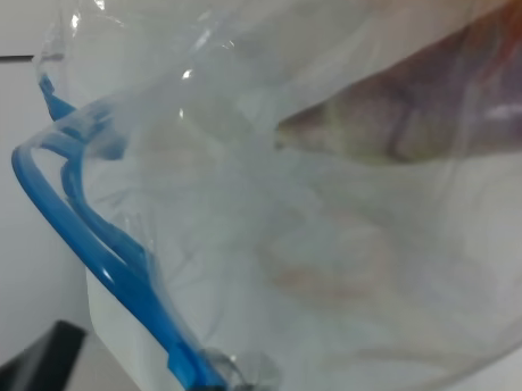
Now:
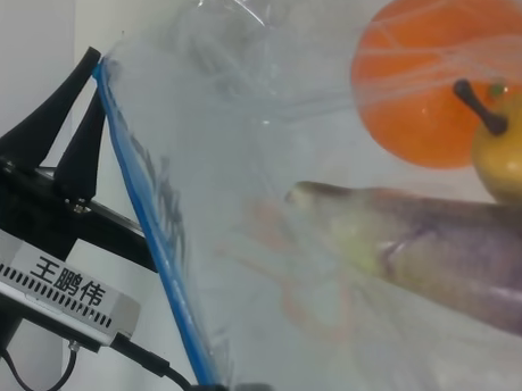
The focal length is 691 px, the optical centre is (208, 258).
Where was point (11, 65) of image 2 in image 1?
out of view
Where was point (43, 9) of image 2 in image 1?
out of view
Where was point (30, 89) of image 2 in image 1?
out of view
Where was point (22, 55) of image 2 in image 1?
out of view
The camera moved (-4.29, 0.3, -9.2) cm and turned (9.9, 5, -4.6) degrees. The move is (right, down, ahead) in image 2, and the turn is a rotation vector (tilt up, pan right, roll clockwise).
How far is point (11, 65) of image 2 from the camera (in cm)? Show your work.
In image 1: out of view, so can't triangulate
Depth ≈ 85.2 cm
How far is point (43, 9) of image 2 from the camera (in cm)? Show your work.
In image 1: out of view, so can't triangulate
Depth ≈ 85.3 cm
